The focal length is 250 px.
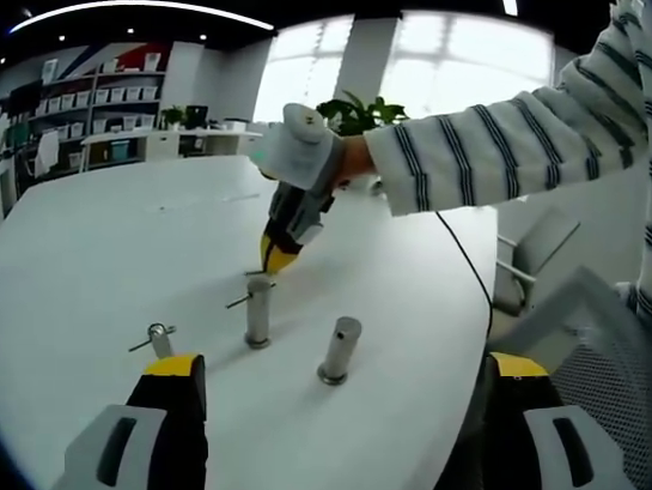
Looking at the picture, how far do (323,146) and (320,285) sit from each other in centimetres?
18.1

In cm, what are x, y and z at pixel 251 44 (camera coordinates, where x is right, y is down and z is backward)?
(-153.6, -395.9, -369.6)

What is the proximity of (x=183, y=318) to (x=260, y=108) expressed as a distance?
447.2 centimetres

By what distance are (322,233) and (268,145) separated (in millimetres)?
285

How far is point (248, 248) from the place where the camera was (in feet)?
1.23

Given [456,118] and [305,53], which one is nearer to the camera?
[456,118]

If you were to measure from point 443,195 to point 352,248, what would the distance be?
0.23 m

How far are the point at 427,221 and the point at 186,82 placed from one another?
222.17 inches

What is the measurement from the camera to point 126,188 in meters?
0.50

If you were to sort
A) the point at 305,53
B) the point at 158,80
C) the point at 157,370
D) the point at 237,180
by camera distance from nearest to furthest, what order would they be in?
the point at 157,370 < the point at 237,180 < the point at 305,53 < the point at 158,80

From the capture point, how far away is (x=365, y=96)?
8.173 ft

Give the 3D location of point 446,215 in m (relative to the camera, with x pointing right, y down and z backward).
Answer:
(0.458, -0.115, -0.879)

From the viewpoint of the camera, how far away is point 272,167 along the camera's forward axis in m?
0.21

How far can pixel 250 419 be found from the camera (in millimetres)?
149

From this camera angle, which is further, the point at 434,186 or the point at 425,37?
the point at 425,37

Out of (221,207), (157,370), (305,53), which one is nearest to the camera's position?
(157,370)

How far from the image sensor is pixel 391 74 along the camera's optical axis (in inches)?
89.50

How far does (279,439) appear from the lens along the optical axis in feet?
0.46

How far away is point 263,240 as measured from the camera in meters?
0.31

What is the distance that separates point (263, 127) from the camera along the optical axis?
12.440 feet

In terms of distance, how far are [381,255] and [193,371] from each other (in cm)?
39.3

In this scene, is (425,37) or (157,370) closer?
(157,370)

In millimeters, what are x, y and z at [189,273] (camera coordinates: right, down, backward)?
(-174, 36, -288)
